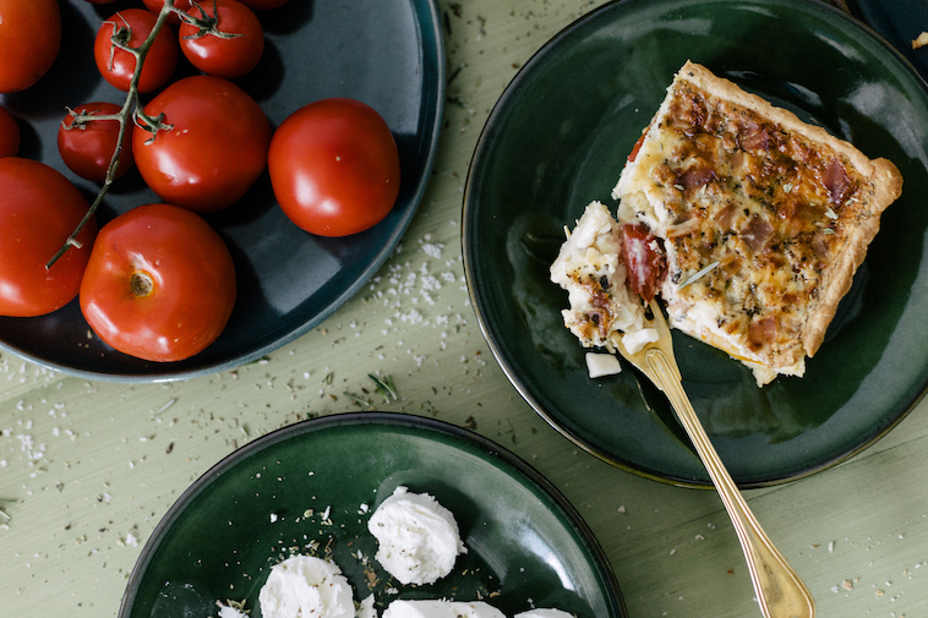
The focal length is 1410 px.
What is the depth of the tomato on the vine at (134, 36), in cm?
59.2
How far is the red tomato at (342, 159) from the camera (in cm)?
58.8
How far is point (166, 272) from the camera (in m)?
0.584
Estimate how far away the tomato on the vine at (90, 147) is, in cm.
59.6
